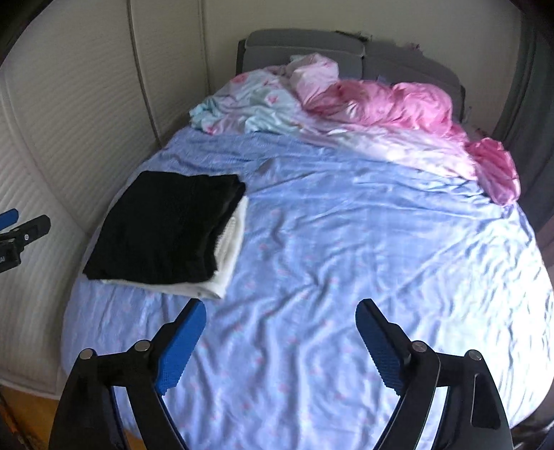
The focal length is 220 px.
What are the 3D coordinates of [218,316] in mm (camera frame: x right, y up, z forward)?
(-104, -159, 353)

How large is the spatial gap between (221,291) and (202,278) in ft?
0.186

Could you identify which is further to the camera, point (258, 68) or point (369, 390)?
point (258, 68)

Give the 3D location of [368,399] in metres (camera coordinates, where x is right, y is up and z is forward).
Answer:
(0.154, -0.289, 0.260)

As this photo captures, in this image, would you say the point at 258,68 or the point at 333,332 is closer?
the point at 333,332

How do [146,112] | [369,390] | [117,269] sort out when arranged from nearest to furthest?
[369,390] → [117,269] → [146,112]

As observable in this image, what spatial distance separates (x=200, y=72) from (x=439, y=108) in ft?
5.911

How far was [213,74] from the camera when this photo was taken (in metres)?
1.625

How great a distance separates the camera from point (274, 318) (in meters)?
0.353

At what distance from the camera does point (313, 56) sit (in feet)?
2.662

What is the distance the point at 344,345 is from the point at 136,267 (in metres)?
0.391

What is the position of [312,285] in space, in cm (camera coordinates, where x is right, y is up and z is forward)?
(6.6, -11.1, 38.8)

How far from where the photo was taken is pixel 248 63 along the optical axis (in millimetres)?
1279

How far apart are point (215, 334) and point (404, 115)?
86.3 centimetres

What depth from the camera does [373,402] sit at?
0.255 meters

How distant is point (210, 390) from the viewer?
274 mm

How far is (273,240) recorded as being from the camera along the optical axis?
1.457 ft

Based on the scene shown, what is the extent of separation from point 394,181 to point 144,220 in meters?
0.602

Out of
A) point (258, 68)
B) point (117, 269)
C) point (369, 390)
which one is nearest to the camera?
point (369, 390)

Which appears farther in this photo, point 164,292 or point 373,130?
point 373,130

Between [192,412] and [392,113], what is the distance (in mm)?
962

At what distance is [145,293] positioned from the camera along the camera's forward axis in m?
0.374

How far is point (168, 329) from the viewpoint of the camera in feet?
0.271
